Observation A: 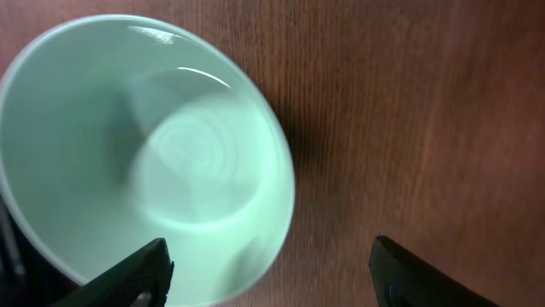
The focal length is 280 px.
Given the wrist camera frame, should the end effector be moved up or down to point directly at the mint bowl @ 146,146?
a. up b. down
a
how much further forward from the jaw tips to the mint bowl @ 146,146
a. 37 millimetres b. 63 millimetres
b
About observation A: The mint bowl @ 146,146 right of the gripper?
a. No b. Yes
a
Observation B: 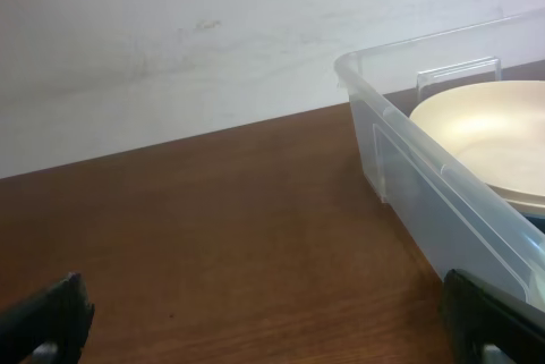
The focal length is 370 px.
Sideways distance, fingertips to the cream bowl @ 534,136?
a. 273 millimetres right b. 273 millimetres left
a
